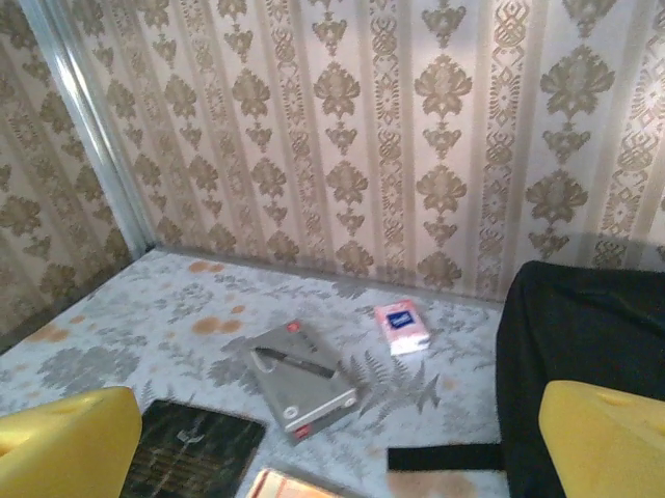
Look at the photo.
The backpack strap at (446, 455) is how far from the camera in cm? 40.1 cm
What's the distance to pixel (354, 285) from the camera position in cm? 65.8 cm
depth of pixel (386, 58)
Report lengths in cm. 49.9 cm
